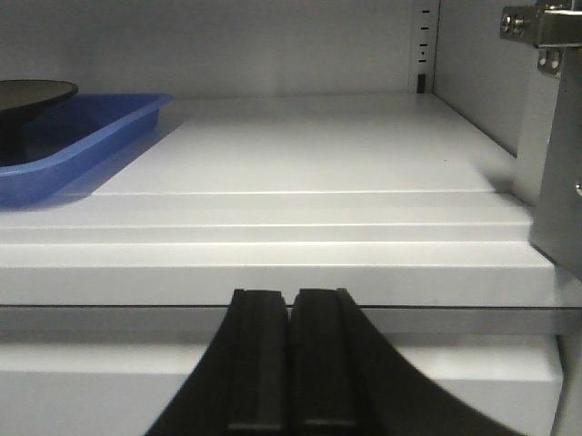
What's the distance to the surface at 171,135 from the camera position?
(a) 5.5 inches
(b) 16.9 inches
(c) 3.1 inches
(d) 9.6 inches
(b) 16.9 inches
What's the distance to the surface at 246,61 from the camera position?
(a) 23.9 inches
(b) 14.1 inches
(a) 23.9 inches
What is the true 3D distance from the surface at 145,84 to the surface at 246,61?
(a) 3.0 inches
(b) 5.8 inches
(b) 5.8 inches
